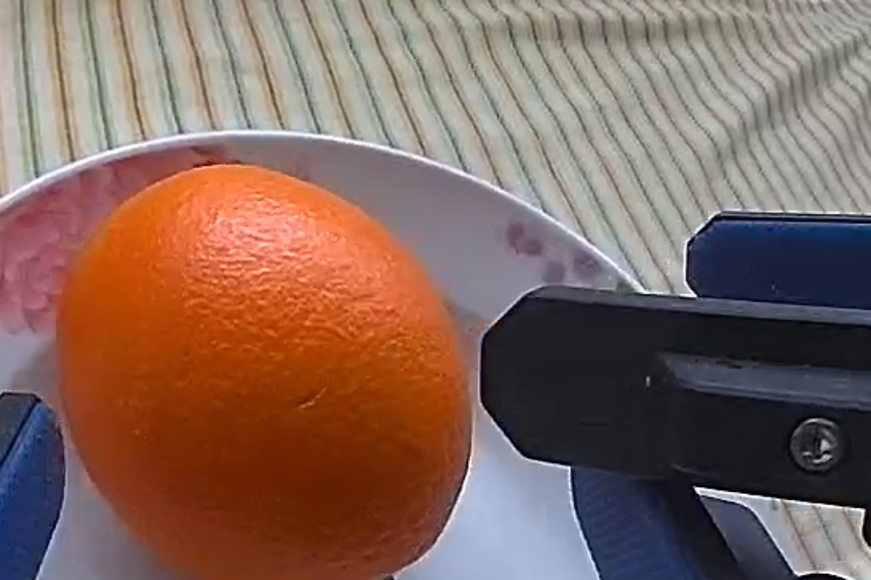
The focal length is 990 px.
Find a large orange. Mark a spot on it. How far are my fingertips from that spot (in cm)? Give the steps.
Where the fingertips would meet: pixel (317, 410), depth ≈ 13.1 cm
Large orange: pixel (261, 373), depth ≈ 13.2 cm
Forward = object depth − fingertip depth = 13.2 − 13.1 = 0.1 cm
Right of the fingertips ≈ -0.8 cm
Down from the fingertips ≈ -0.5 cm
Total distance = √(forward² + right² + down²) = √(0.1² + (-0.8)² + (-0.5)²) = 0.9 cm
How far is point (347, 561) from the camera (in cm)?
13.7
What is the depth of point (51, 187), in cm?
18.8
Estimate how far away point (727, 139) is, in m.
0.308
